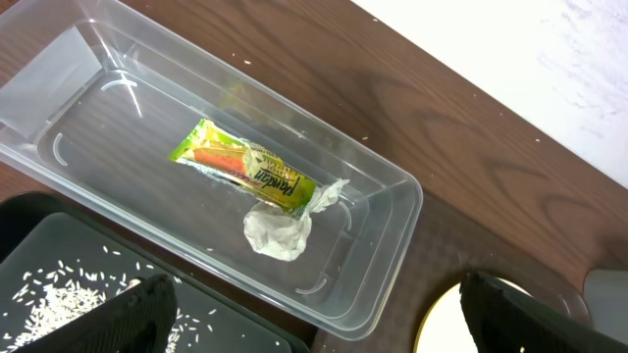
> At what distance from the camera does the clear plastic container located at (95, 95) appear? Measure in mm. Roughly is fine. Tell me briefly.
About 304 mm.
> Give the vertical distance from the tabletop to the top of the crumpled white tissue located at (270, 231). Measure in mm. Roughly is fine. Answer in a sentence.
It reaches 39 mm.
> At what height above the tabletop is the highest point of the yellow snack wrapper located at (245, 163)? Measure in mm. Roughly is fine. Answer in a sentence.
It reaches 41 mm.
